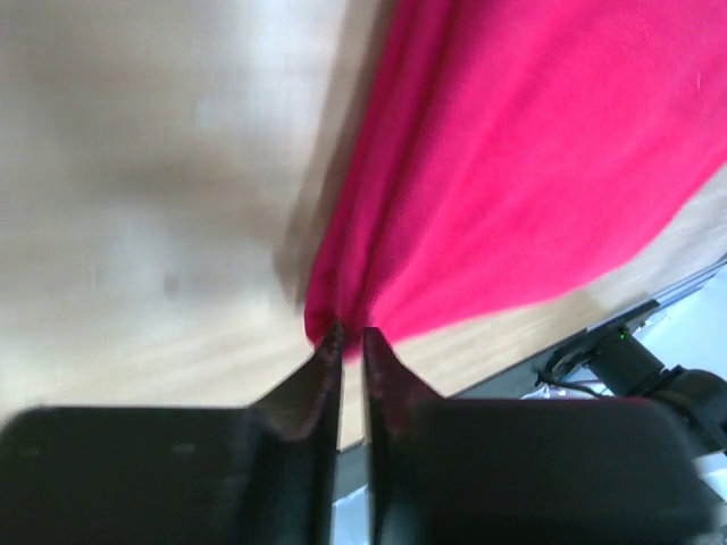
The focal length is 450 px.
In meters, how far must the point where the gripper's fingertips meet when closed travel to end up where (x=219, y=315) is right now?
0.046

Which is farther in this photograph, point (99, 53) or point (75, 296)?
point (75, 296)

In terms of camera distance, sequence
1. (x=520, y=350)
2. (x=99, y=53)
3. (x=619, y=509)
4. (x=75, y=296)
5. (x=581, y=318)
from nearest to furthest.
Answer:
1. (x=619, y=509)
2. (x=99, y=53)
3. (x=75, y=296)
4. (x=520, y=350)
5. (x=581, y=318)

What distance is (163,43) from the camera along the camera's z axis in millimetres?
85

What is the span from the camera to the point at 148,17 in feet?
0.266

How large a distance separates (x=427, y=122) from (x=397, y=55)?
0.021m

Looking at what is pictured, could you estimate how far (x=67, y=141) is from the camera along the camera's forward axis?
88 mm

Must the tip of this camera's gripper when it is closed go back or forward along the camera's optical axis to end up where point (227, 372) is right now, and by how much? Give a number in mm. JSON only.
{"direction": "forward", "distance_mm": 27}

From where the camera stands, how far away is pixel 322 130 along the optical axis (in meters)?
0.119

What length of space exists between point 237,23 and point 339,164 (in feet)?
0.159

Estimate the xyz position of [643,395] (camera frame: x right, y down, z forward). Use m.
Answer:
(0.293, 0.127, 0.463)

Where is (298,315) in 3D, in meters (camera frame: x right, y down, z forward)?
(-0.026, 0.016, 0.174)

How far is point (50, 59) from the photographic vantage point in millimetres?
78

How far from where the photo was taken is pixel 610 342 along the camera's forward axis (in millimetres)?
500

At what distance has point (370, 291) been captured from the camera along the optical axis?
15.3 cm

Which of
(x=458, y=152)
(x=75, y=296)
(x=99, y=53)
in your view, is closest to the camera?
(x=99, y=53)

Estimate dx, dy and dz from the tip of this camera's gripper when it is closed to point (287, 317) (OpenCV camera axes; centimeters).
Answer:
(-2.6, -0.2, 2.2)

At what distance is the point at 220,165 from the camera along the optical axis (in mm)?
110

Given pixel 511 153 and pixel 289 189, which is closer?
pixel 289 189

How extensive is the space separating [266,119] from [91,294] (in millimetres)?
65

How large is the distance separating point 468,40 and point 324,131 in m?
0.044

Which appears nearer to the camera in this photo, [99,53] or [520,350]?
[99,53]

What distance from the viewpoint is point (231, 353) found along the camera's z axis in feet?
0.553

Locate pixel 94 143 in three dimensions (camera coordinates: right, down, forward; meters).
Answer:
(-0.056, -0.027, 0.091)

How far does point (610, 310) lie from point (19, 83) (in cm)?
51.9

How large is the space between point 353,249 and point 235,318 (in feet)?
0.160

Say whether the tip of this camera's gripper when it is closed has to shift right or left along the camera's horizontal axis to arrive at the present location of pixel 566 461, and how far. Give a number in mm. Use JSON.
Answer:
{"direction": "right", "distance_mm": 18}
